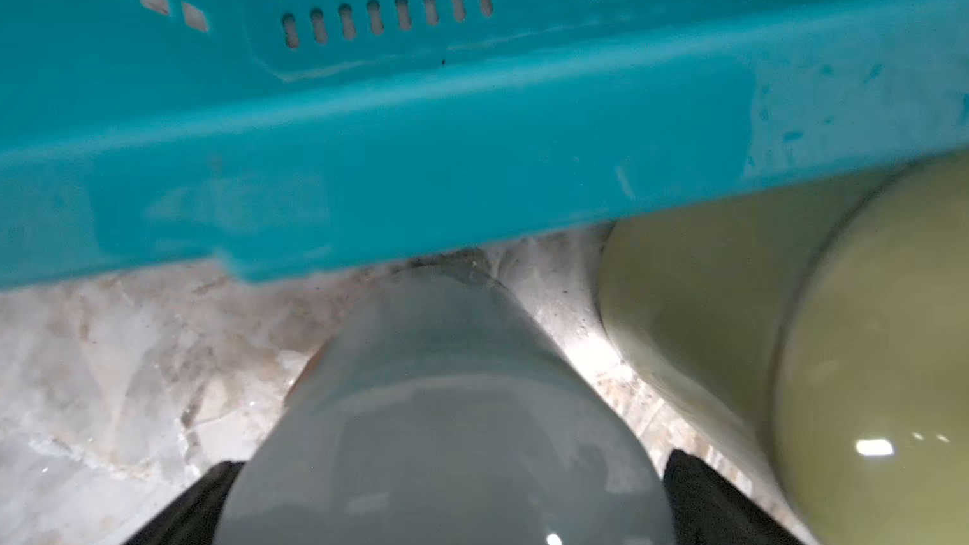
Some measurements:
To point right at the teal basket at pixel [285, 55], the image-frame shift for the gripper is up.
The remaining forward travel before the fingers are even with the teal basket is 7.9 centimeters.
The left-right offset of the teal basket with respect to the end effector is 5.4 centimeters left.
